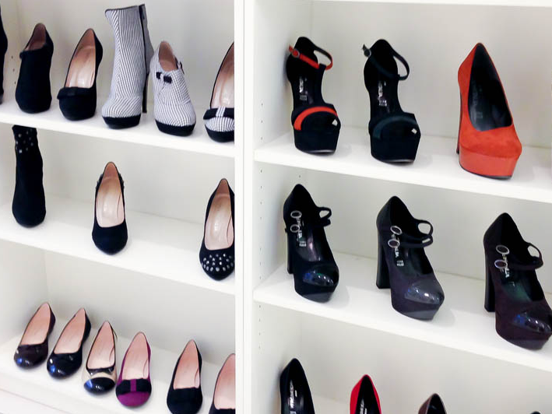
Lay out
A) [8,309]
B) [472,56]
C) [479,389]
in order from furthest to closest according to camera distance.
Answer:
[8,309] > [479,389] > [472,56]

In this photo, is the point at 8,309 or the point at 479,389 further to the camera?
the point at 8,309

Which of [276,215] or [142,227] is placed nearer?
[276,215]

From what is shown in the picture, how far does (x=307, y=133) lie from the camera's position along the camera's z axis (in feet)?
4.53

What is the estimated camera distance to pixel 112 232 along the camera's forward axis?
1723 mm

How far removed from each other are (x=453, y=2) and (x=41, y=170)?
1.30m

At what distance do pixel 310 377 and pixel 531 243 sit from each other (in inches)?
29.6

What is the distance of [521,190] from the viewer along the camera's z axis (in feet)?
3.99

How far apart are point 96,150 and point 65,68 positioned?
0.87ft

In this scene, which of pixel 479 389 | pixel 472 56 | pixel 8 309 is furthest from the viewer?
pixel 8 309

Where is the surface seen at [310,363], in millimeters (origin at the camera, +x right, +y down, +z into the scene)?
(98, 450, 1886)

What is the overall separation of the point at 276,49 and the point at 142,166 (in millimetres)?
687

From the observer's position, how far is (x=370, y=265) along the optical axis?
1.69 m

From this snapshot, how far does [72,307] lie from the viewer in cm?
224

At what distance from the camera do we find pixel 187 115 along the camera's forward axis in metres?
1.52

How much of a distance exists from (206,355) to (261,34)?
1.07 meters

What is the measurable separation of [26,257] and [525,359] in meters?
1.57

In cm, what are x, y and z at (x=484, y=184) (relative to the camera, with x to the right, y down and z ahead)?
(39, -4, 124)

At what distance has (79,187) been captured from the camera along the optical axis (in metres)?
2.09

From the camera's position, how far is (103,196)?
1.84 metres

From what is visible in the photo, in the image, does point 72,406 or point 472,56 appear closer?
point 472,56

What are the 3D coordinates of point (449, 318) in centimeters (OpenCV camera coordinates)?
(38, 24, 144)

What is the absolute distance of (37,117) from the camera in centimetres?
168
